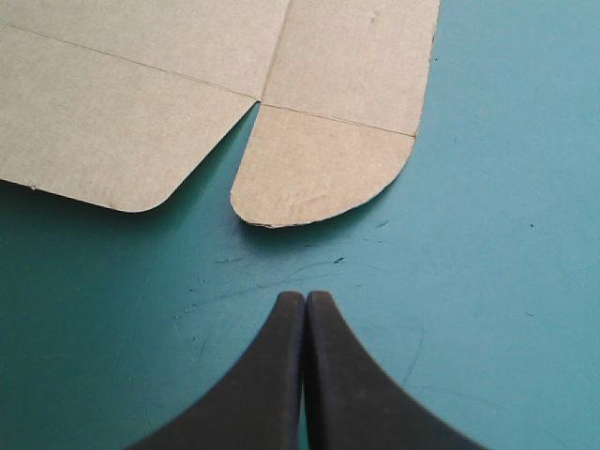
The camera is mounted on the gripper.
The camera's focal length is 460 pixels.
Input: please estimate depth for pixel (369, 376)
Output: It's 3.2 inches away.
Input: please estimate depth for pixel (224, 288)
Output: It's 9.5 inches away.
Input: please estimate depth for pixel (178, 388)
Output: It's 8.8 inches away.
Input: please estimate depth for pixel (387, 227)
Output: It's 10.1 inches away.
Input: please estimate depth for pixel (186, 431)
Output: It's 2.4 inches away.
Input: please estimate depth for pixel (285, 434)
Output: It's 2.4 inches away.
